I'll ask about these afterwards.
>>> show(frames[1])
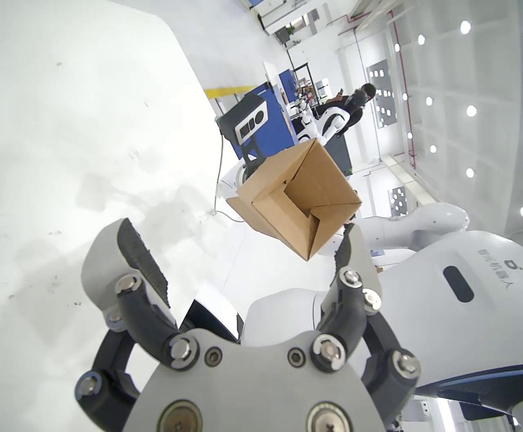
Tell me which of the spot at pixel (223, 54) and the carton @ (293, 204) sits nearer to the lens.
The carton @ (293, 204)

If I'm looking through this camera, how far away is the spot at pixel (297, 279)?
Roughly 3.32 m

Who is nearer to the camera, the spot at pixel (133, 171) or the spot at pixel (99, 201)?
The spot at pixel (99, 201)

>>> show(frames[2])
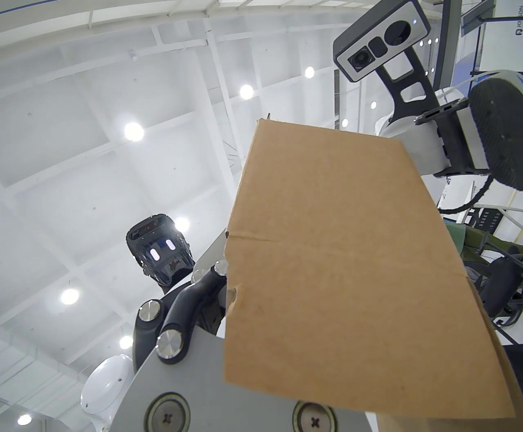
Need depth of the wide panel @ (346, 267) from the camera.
Roughly 0.06 m

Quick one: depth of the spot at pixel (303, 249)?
Roughly 0.06 m

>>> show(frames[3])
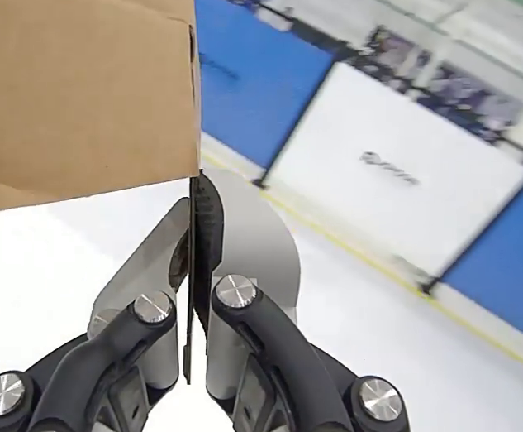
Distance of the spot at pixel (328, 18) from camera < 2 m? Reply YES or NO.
NO

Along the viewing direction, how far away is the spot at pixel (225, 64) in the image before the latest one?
Roughly 3.09 m

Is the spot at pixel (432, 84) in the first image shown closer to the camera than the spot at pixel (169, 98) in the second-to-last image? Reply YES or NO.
NO

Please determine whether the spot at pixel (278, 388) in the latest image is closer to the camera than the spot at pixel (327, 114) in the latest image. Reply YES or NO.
YES

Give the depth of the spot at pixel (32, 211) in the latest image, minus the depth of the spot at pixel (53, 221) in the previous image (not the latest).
-2.17 m

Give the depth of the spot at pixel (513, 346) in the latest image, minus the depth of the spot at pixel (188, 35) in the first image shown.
1.08 m

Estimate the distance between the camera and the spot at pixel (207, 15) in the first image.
Roughly 2.63 m

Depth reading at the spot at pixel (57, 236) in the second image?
Roughly 2.81 m

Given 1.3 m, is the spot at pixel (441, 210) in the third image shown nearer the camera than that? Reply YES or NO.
NO

